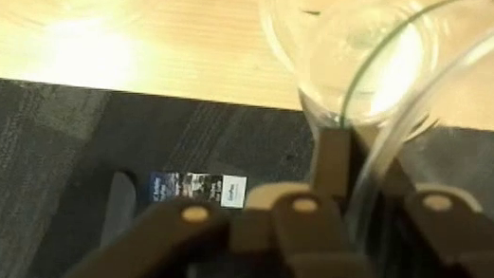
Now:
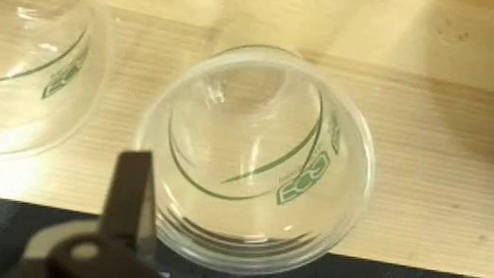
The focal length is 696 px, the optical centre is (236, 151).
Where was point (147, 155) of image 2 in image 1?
moved
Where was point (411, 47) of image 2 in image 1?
out of view
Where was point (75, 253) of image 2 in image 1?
on the gripper
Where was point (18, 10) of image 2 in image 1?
out of view
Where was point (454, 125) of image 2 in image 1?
out of view
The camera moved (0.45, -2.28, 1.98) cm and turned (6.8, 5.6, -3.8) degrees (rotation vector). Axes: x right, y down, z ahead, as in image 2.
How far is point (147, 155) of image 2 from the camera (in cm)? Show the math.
Same point in image 1: it moved, so can't triangulate
Depth by eye: about 15.3 cm
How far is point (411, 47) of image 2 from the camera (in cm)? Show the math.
Same point in image 1: out of view, so can't triangulate
Depth by eye: about 36.5 cm
